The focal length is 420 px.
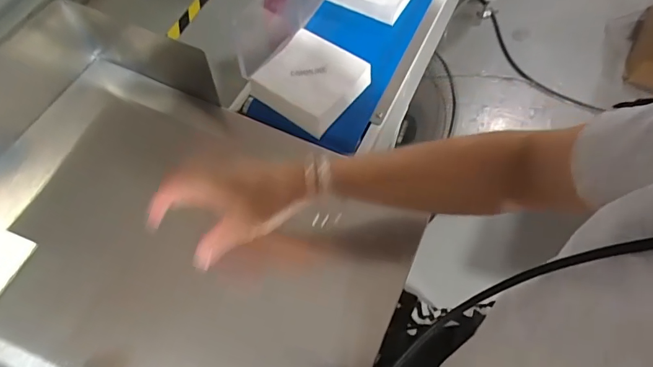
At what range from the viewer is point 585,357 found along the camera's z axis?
19.2 centimetres

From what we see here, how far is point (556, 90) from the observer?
67.69 inches

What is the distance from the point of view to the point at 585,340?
0.20 metres

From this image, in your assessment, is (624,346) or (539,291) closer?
(624,346)

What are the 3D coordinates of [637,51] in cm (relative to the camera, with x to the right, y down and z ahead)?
(121.4, -51.3, 163.8)

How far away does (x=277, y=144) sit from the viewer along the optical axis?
23.63 inches

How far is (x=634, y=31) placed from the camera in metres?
1.79

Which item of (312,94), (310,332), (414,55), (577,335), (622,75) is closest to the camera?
(577,335)

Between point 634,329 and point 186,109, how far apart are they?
53.7cm

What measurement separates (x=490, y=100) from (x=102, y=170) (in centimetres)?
142.5

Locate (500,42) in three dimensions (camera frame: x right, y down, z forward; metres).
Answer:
(0.785, -0.634, 1.891)

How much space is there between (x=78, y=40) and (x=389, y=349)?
547 millimetres

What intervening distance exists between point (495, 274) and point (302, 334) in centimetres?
74.0

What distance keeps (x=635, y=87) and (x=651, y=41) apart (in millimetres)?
181

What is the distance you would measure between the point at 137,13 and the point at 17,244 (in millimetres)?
1944

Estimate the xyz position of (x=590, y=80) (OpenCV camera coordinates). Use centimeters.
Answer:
(105.4, -41.1, 167.5)

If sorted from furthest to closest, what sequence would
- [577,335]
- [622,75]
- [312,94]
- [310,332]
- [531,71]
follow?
[531,71] → [622,75] → [310,332] → [312,94] → [577,335]

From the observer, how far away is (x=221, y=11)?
5.080 feet

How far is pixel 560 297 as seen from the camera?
0.22 m

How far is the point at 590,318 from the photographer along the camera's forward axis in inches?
7.81

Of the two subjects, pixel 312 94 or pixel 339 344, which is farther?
pixel 339 344

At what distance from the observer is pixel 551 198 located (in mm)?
390

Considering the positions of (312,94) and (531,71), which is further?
(531,71)
